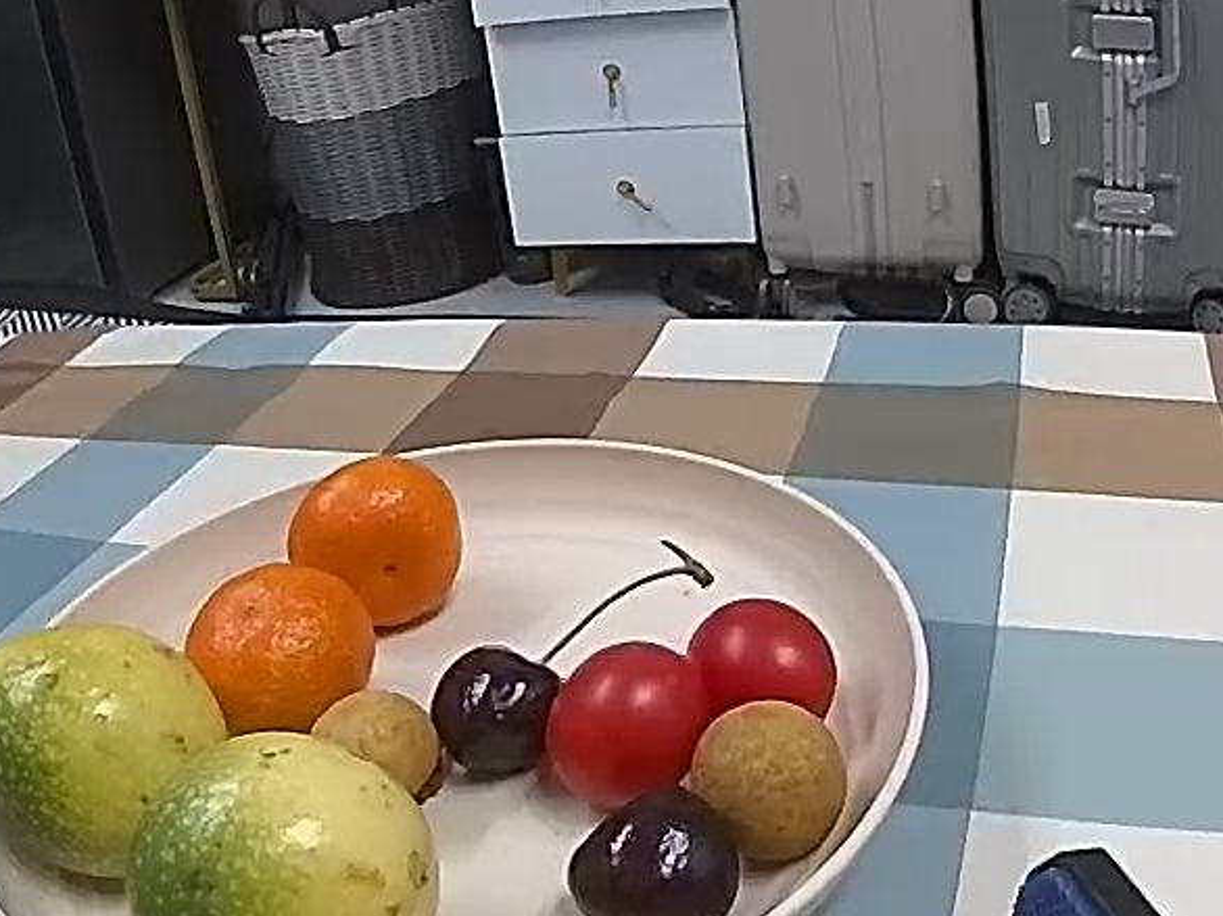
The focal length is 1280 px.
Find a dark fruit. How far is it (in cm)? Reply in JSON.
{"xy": [650, 875], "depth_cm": 19.8}
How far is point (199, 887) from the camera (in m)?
0.183
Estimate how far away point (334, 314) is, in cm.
191.8
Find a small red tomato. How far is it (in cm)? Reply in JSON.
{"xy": [627, 725], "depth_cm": 22.7}
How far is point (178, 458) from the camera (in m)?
0.433
